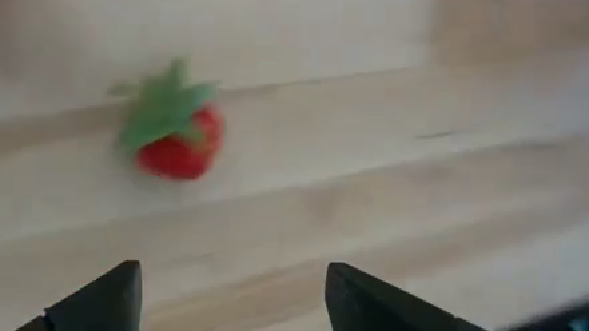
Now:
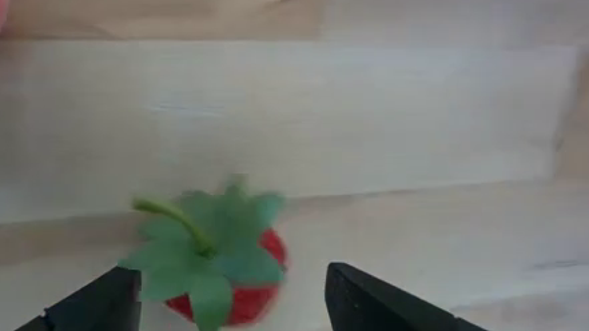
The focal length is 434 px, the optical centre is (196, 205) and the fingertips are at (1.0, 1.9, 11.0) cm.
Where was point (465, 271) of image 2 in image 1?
[365, 142]
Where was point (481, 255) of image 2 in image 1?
[376, 129]
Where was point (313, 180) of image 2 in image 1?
[241, 75]
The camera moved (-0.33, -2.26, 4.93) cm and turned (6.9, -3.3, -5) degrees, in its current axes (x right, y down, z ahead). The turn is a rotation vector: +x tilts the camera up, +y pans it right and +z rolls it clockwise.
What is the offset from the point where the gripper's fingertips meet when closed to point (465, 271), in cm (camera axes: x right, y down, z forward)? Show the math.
In image 1: (365, 142)
Lens distortion: small
With the camera's turn undone = (365, 142) rotated by (-6.9, 3.3, 5) degrees = (396, 210)
Disparity in x = 396 - 465 = -69 px
Pixels from centre = 396 - 196 = 200 px
Depth = (focal length * move right - pixels from centre * move ahead) / disparity = (434 * (-0.33) - 200 * 4.93) / (-69) = (-143.22 - 986) / (-69) = -1129.22 / (-69) = 16.4 cm
Right of the camera = (x - centre x) * depth / focal length = (465 - 196) * 16.4 / 434 = 10.2 cm
Down from the camera = (y - centre y) * depth / focal length = (271 - 205) * 16.4 / 434 = 2.5 cm
From the fingertips = (right, down, depth) - fingertips = (10.2, 2.5, 16.4) - (1.0, 1.9, 11.0) = (9.2, 0.6, 5.4) cm
Between the fingers? no
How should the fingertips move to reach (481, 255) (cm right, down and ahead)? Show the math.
In image 1: (376, 129)
Lens distortion: small
With the camera's turn undone = (376, 129) rotated by (-6.9, 3.3, 5) degrees = (408, 198)
Disparity in x = 408 - 481 = -73 px
Pixels from centre = 408 - 196 = 212 px
Depth = (focal length * move right - pixels from centre * move ahead) / disparity = (434 * (-0.33) - 212 * 4.93) / (-73) = (-143.22 - 1045.16) / (-73) = -1188.38 / (-73) = 16.3 cm
Right of the camera = (x - centre x) * depth / focal length = (481 - 196) * 16.3 / 434 = 10.7 cm
Down from the camera = (y - centre y) * depth / focal length = (255 - 205) * 16.3 / 434 = 1.9 cm
From the fingertips = (right, down, depth) - fingertips = (10.7, 1.9, 16.3) - (1.0, 1.9, 11.0) = (9.7, 0.0, 5.3) cm
Between the fingers? no
